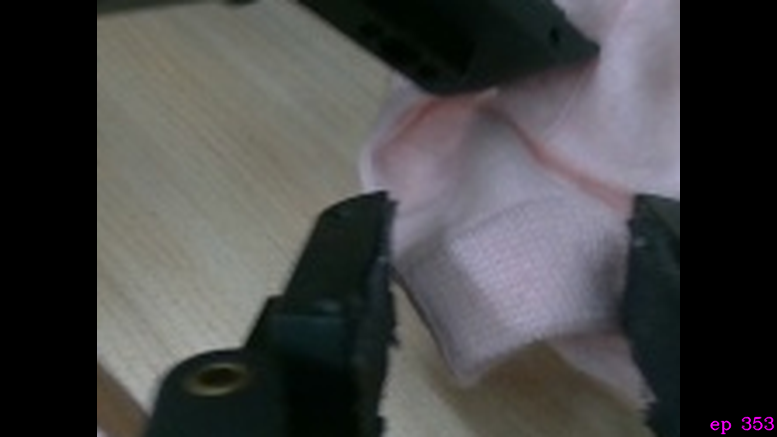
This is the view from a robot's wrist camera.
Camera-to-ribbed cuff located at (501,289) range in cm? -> 8.3 cm.
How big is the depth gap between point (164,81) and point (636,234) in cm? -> 7.0 cm.
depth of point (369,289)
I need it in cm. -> 7.5 cm.
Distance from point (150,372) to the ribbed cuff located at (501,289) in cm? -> 7.6 cm.
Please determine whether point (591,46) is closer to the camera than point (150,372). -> Yes.
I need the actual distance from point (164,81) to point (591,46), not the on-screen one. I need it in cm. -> 9.3 cm.
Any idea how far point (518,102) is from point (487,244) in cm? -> 2.3 cm.
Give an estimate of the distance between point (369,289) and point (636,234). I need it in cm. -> 3.1 cm.
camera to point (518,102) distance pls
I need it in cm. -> 9.9 cm.
